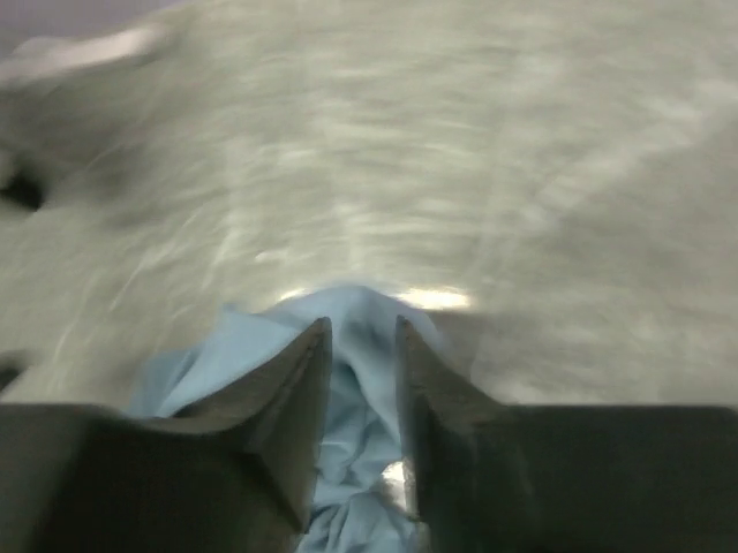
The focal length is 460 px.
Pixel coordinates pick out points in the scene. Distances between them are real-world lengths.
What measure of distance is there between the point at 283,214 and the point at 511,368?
23.3 centimetres

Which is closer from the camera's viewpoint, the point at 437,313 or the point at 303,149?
the point at 437,313

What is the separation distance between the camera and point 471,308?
33.6 cm

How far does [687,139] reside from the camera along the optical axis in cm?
29.6

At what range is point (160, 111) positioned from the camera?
1.582 ft

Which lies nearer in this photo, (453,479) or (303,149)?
(453,479)

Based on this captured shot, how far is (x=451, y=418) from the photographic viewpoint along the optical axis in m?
0.072

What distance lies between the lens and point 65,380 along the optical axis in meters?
0.487

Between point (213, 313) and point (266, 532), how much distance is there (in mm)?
374

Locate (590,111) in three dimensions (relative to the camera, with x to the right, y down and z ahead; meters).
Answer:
(0.151, -0.117, 0.321)

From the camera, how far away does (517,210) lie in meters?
0.332

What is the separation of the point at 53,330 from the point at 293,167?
13.48 inches

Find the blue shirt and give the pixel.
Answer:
(347, 462)

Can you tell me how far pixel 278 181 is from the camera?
41.4 cm

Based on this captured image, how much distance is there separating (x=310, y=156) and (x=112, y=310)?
0.890 ft

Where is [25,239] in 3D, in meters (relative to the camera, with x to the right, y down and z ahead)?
(-0.426, -0.043, 0.542)

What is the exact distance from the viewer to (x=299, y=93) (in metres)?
0.417

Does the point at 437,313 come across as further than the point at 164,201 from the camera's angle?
No
